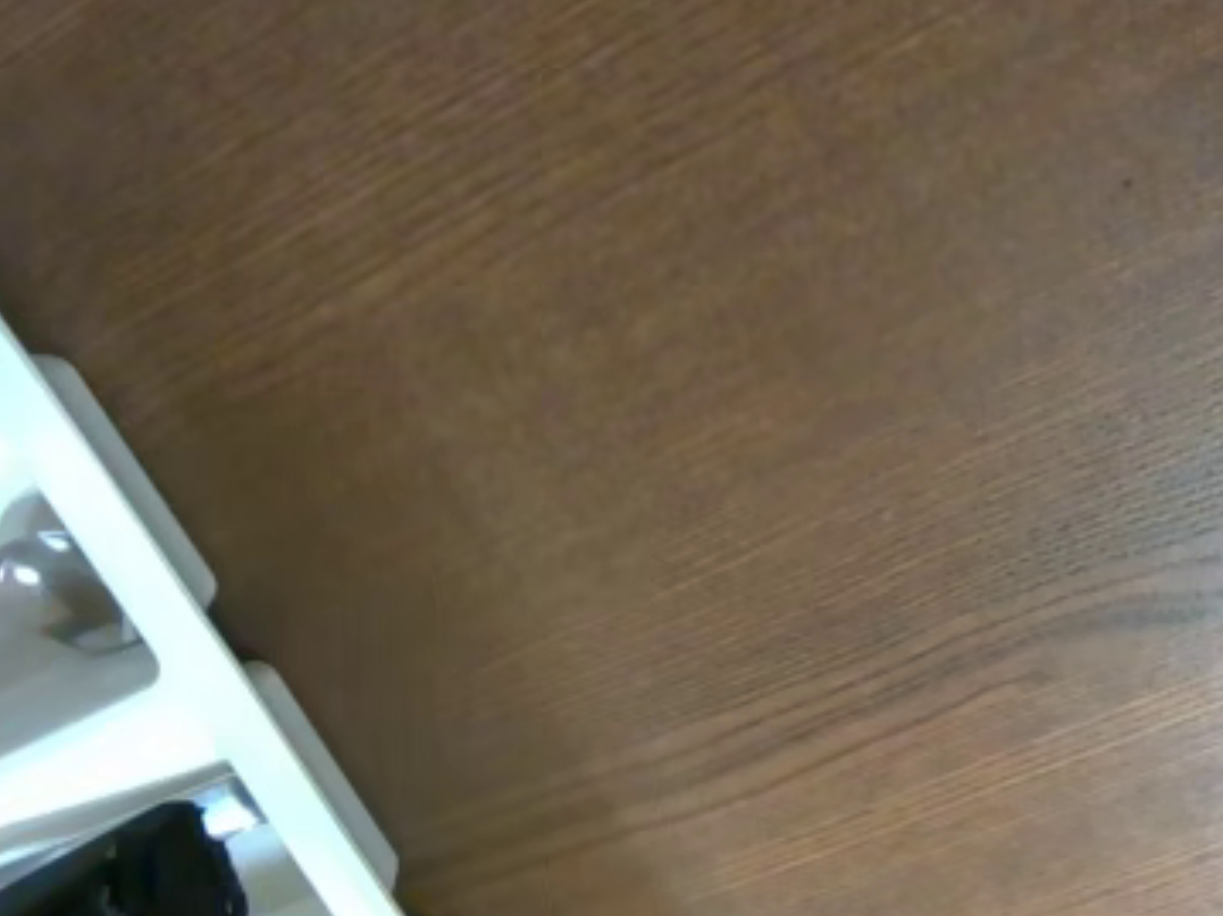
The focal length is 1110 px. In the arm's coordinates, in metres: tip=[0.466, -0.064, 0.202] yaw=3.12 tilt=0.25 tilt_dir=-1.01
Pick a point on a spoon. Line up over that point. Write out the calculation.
Spoon: pixel (28, 587)
Spot straight below the gripper: (862, 419)
Gap right in the image ≈ -0.260 m
Gap up in the image ≈ -0.062 m
Image right, in the arm's axes = (cos(yaw), sin(yaw)) = (cos(3.12), sin(3.12)) = (-1.000, 0.022)
Image up, in the arm's axes = (-sin(yaw), cos(yaw)) = (-0.022, -1.000)
Move = gap right × image right + gap up × image up = -0.260 × (-1.000, 0.022) + (-0.062) × (-0.022, -1.000) = (0.261, 0.056) m
Goal = tip + move = (0.466, -0.064) + (0.261, 0.056) = (0.727, -0.008) m
Distance to move = √(0.261² + 0.056²) = 0.267 m
Lined up before the move (within 0.02 m)? 0.267 ≥ 0.02, so no
